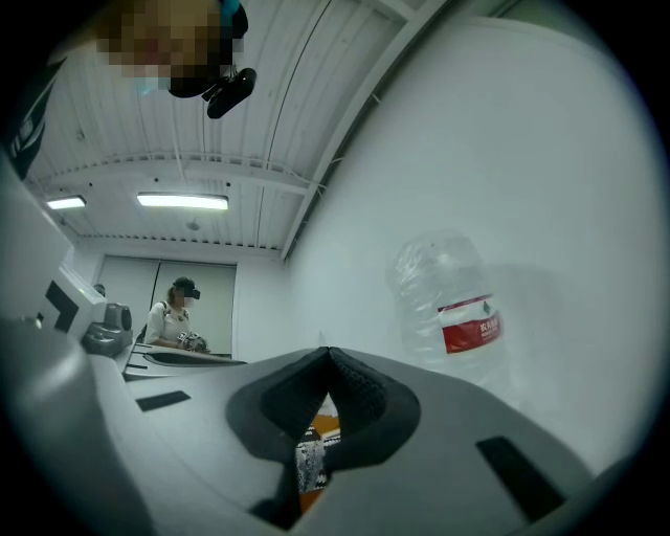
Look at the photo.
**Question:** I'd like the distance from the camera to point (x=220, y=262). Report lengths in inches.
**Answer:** 111

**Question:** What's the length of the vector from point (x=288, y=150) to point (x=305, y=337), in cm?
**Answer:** 224

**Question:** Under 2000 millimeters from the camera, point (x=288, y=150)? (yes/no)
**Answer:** yes

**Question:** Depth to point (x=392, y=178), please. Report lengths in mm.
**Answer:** 822

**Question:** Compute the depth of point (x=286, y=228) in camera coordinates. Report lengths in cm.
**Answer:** 270

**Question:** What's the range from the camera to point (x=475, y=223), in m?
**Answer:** 0.44

